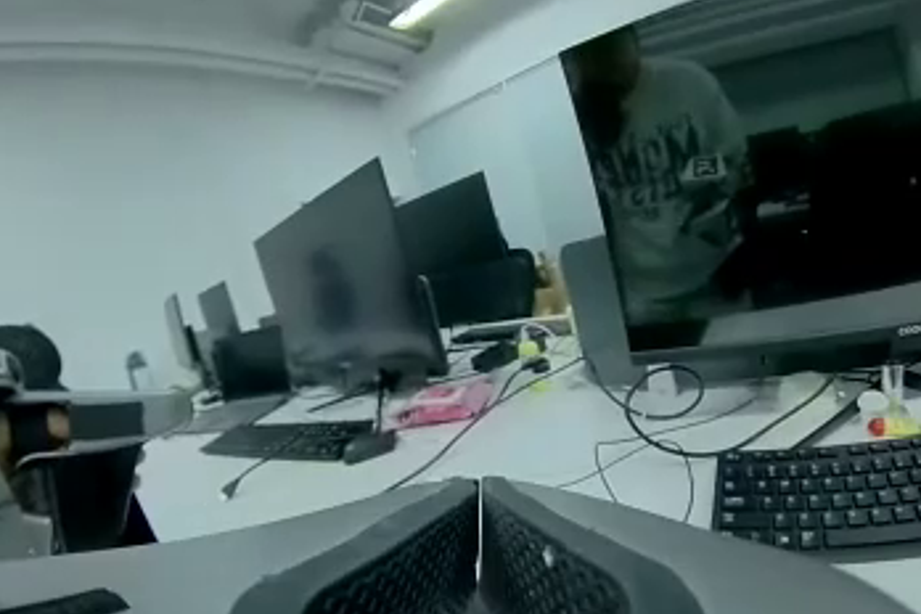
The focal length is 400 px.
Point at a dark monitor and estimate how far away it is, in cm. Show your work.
Position in the image: (350, 303)
Opposite edges: (318, 198), (372, 378)
Size in pixels = sqrt((372 - 318)**2 + (378 - 198)**2) = 188 px
True size ~ 37.8 cm
Distance = focal length * true size / size in pixels = 400 * 37.8 / 188 = 80.4 cm
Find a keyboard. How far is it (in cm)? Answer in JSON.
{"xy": [268, 440], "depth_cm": 73.1}
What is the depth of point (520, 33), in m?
2.876
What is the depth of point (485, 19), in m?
2.997
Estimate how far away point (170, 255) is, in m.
2.315
